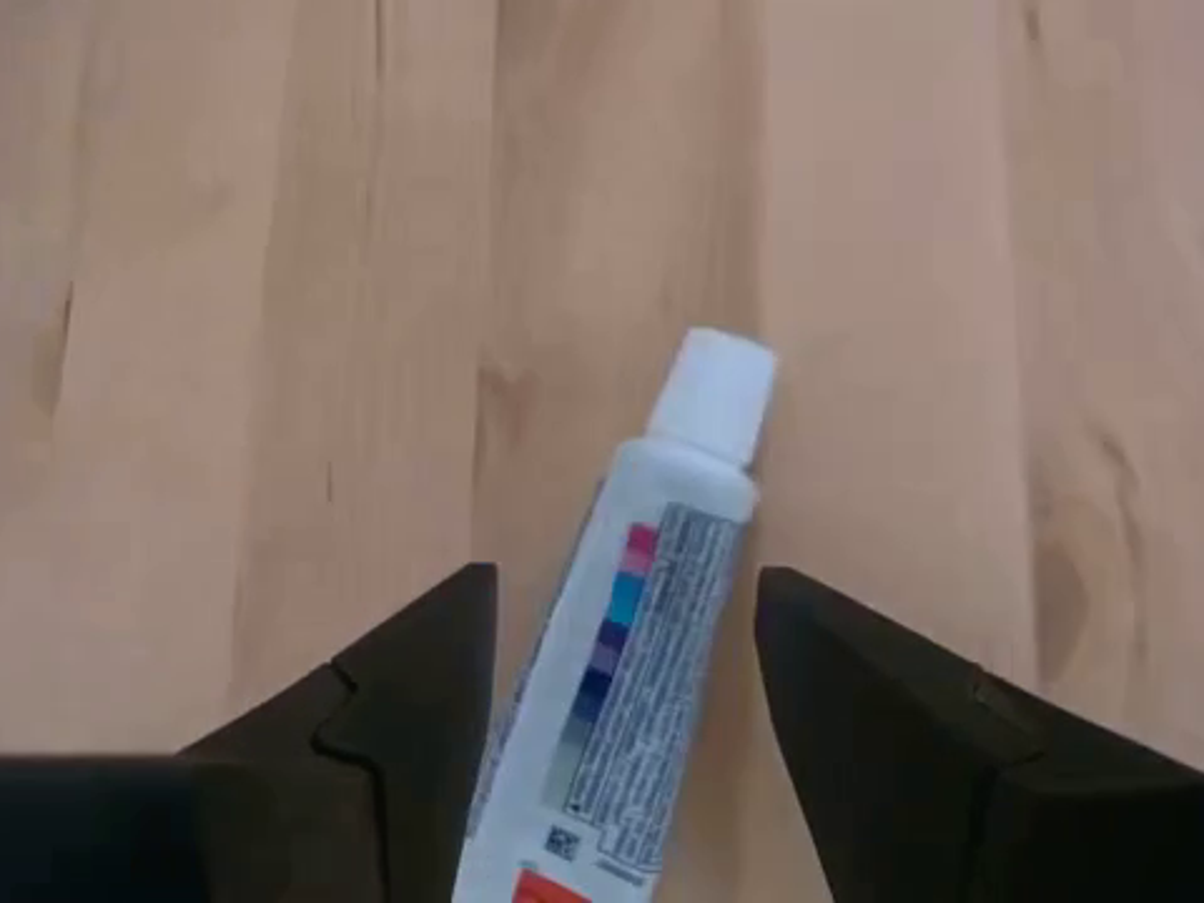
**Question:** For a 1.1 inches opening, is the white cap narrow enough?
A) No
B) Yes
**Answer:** B)

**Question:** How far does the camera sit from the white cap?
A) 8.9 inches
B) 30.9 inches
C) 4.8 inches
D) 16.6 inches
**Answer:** C)

